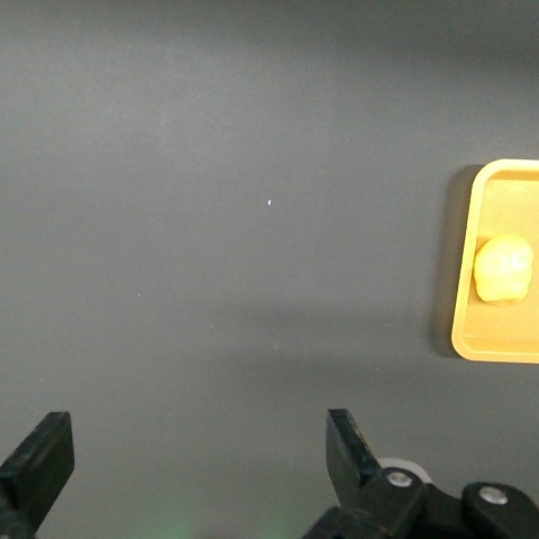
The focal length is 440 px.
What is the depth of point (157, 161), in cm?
57.3
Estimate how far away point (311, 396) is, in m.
0.628
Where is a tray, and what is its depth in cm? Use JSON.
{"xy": [530, 199], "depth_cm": 56.6}
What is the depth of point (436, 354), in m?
0.610
